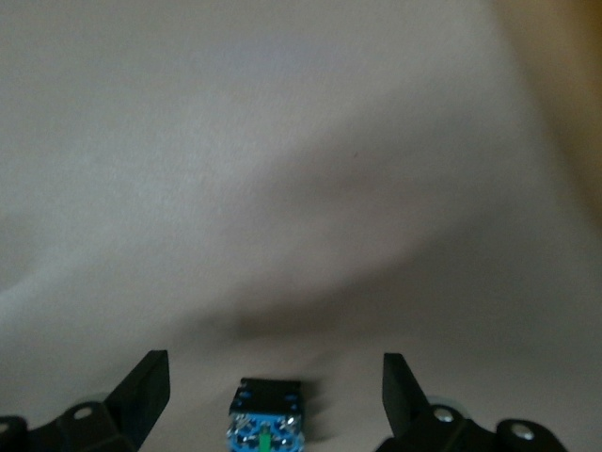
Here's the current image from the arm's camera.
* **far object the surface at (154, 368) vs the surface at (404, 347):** the surface at (404, 347)
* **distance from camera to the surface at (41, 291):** 18.7 centimeters
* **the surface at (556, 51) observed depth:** 15.9 centimeters
